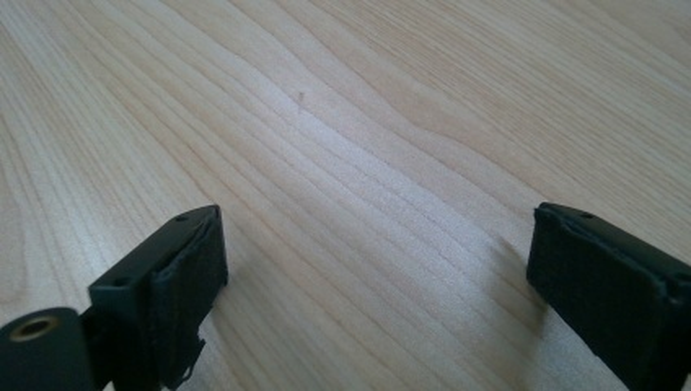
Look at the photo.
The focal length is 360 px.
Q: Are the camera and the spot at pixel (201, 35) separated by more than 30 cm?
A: No.
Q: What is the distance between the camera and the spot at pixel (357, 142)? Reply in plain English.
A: Depth: 12.1 cm.
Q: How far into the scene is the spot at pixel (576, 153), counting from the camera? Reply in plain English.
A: Maybe 11.9 cm.
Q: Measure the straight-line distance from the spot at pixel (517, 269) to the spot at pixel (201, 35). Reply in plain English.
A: Close to 14.5 cm.
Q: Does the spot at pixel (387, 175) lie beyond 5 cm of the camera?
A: Yes.
